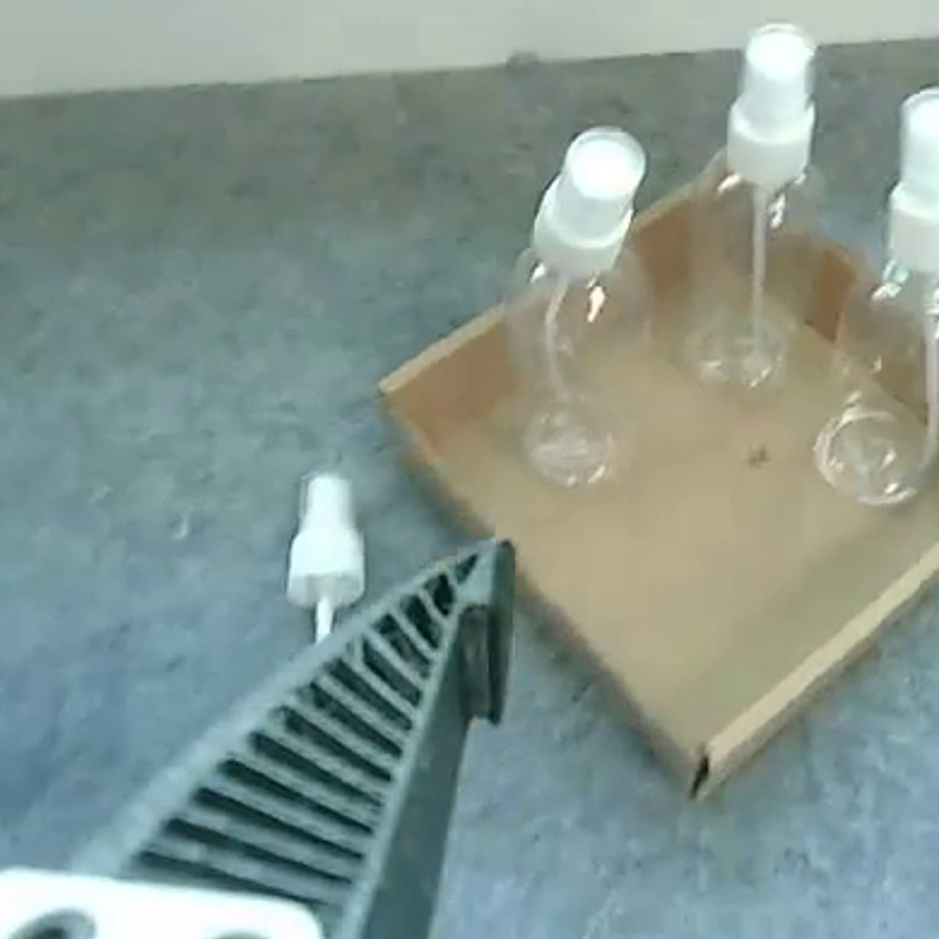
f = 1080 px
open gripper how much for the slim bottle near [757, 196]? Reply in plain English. Just about 4.0 cm.
